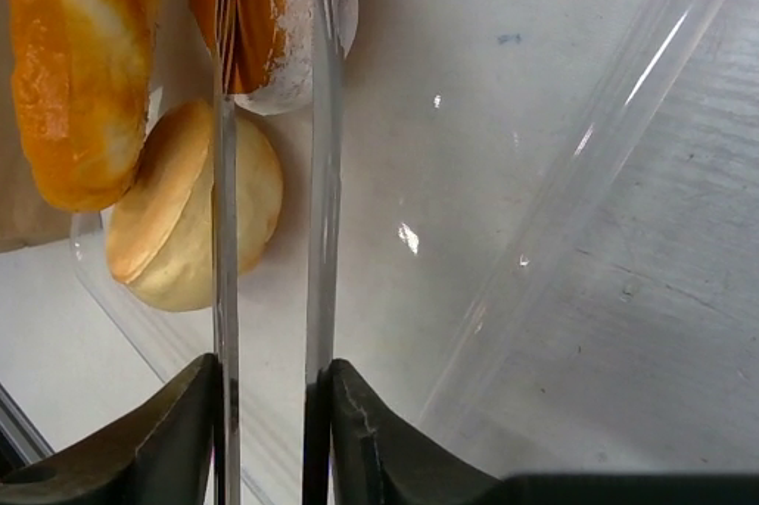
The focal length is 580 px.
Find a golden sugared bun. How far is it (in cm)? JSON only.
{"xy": [83, 0], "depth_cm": 14.9}
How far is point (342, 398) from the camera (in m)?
0.114
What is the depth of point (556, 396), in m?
0.168
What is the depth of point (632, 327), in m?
0.151
